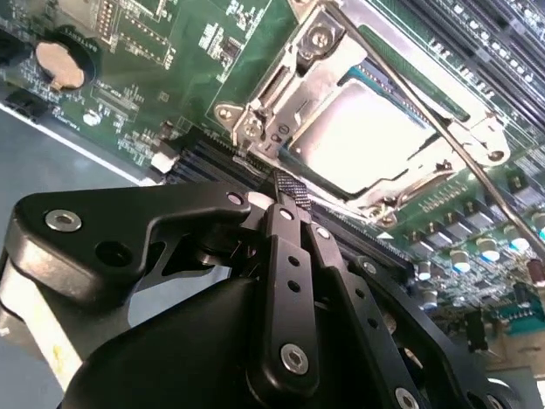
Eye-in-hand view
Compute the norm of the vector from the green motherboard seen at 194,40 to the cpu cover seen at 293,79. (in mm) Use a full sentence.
The distance of the green motherboard seen at 194,40 from the cpu cover seen at 293,79 is about 39 millimetres.
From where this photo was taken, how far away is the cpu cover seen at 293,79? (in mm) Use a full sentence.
The cpu cover seen at 293,79 lies at roughly 123 millimetres from the camera.
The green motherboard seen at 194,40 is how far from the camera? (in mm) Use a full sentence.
The range from the camera to the green motherboard seen at 194,40 is 126 millimetres.
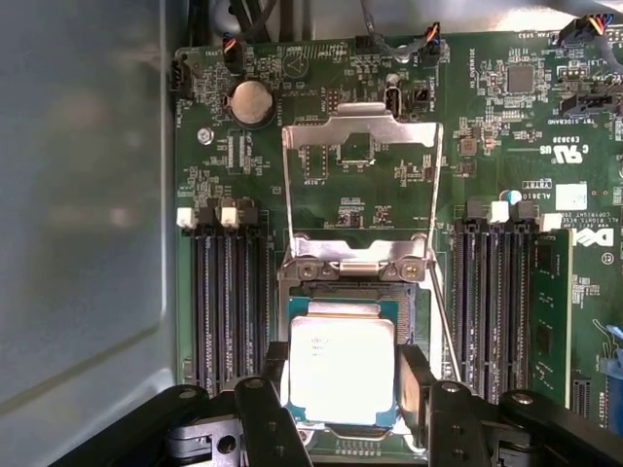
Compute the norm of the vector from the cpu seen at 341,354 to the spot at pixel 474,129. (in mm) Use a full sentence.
The distance of the cpu seen at 341,354 from the spot at pixel 474,129 is about 116 millimetres.
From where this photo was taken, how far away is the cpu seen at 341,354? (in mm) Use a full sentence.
The cpu seen at 341,354 lies at roughly 151 millimetres from the camera.
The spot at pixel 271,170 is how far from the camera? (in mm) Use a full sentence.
The range from the camera to the spot at pixel 271,170 is 184 millimetres.
